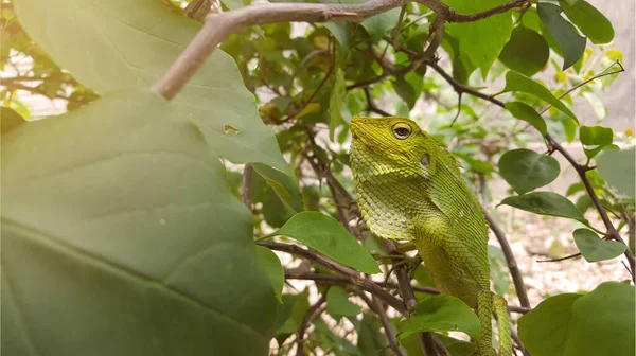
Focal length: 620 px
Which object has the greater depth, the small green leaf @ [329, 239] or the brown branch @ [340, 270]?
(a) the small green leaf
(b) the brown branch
b
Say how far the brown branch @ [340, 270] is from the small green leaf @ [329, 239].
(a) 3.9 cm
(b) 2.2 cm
a
